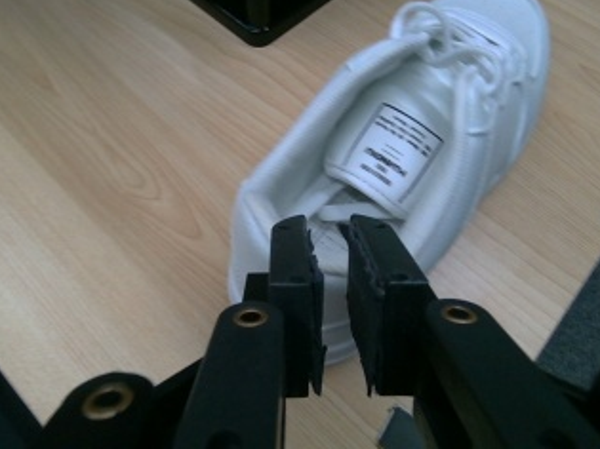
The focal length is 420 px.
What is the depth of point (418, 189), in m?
0.170
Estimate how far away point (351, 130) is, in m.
0.175
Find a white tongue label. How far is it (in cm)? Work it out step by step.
Position in the image: (395, 147)
Edge pixels: (358, 136), (421, 175)
Size in the image = √((421 - 358)² + (175 - 136)²) = 74 px
Physical size ≈ 3.1 cm
Distance from the camera = focal length · physical size / size in the image = 420 · 3.1 / 74 = 17.6 cm
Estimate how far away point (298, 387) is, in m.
0.080
